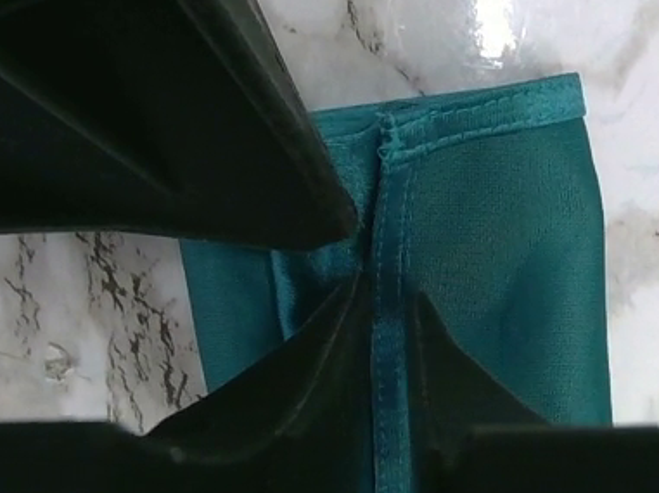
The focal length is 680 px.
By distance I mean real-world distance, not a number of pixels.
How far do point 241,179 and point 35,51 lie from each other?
0.124 feet

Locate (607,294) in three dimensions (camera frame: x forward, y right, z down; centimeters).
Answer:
(16.3, 7.0, 1.2)

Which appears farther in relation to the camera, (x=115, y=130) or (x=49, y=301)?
(x=49, y=301)

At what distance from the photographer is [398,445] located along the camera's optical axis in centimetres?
15.9

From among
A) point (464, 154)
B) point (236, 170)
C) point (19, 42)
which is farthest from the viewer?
point (464, 154)

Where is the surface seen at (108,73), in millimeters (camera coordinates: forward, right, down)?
(86, -27, -21)

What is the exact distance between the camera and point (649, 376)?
0.17 meters

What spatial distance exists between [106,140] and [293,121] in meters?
0.03

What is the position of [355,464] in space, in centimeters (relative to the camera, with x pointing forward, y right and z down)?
(12.7, 0.5, 4.0)

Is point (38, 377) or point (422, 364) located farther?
point (38, 377)

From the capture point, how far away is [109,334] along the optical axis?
0.524 ft

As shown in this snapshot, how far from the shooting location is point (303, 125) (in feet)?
0.34

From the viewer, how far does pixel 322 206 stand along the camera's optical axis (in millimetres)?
121

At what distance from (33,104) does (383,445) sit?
0.11m

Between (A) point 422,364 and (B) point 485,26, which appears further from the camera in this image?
(B) point 485,26

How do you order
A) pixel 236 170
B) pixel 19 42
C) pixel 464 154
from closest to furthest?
pixel 19 42 < pixel 236 170 < pixel 464 154

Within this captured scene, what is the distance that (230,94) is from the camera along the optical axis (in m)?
0.09

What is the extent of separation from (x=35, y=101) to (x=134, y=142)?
1.4cm

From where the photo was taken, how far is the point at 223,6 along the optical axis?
0.07 metres

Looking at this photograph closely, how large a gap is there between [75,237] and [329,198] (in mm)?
67

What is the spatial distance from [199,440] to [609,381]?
0.13 metres

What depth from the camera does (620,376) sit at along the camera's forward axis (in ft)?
0.55

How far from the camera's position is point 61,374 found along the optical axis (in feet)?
0.53
